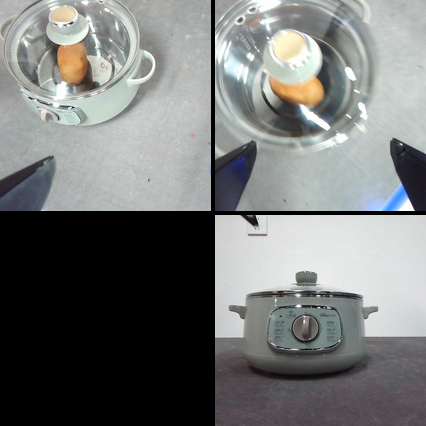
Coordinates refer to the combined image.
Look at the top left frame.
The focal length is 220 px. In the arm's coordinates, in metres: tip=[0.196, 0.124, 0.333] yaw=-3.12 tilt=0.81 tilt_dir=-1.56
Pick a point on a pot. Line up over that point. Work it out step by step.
Pot: at (81, 102)
Spot straight below the gripper: (133, 205)
Error right in the picture ≈ -0.089 m
Error up in the picture ≈ 0.149 m
Picture right, in the arm's axes = (cos(yaw), sin(yaw)) = (cos(-3.12), sin(-3.12)) = (-1.000, -0.022)
Picture up, in the arm's axes = (-sin(yaw), cos(yaw)) = (0.022, -1.000)
Move = error right × picture right + error up × picture up = -0.089 × (-1.000, -0.022) + 0.149 × (0.022, -1.000) = (0.092, -0.147) m
Goal = tip + move = (0.196, 0.124) + (0.092, -0.147) = (0.288, -0.023) m
Distance to move = √(0.092² + (-0.147)²) = 0.173 m
Lined up before moving (within 0.02 m)? 0.173 ≥ 0.02, so no
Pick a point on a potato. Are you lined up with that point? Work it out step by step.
Potato: at (72, 61)
Spot straight below the gripper: (133, 205)
Error right in the picture ≈ -0.119 m
Error up in the picture ≈ 0.244 m
Picture right, in the arm's axes = (cos(yaw), sin(yaw)) = (cos(-3.12), sin(-3.12)) = (-1.000, -0.022)
Picture up, in the arm's axes = (-sin(yaw), cos(yaw)) = (0.022, -1.000)
Move = error right × picture right + error up × picture up = -0.119 × (-1.000, -0.022) + 0.244 × (0.022, -1.000) = (0.124, -0.241) m
Goal = tip + move = (0.196, 0.124) + (0.124, -0.241) = (0.320, -0.117) m
Distance to move = √(0.124² + (-0.241)²) = 0.271 m
Lined up (within 0.02 m)? 0.271 ≥ 0.02, so no
